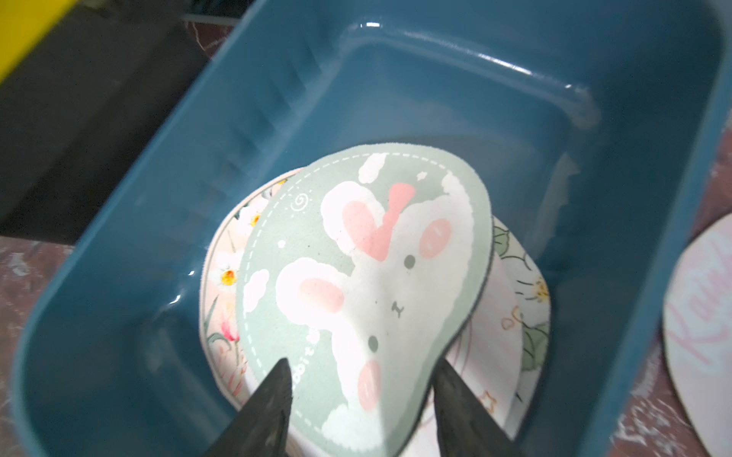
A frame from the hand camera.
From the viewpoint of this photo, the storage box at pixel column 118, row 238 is 6 inches away.
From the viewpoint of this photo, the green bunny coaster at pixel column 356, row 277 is 6 inches away.
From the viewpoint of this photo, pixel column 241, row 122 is 8 inches away.
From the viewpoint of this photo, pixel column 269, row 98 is 8 inches away.
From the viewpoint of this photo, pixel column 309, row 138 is 9 inches away.
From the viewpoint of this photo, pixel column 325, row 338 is 6 inches away.
